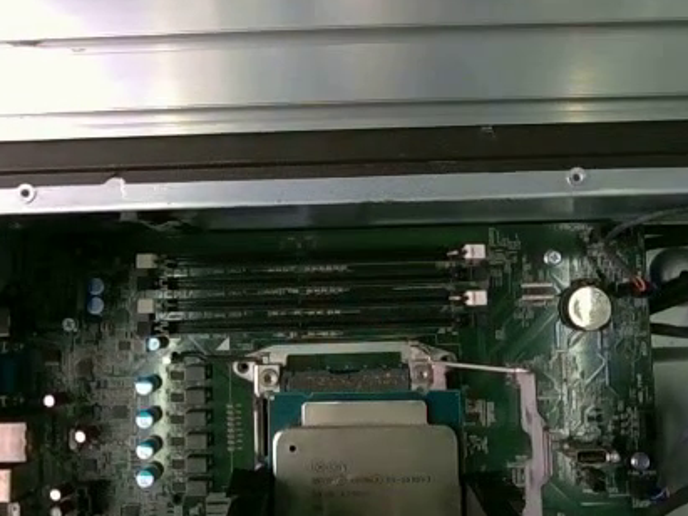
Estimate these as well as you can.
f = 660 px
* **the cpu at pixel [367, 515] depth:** 0.15 m
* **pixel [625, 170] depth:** 0.17 m
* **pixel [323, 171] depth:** 0.17 m
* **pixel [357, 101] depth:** 0.34 m
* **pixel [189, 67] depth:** 0.34 m
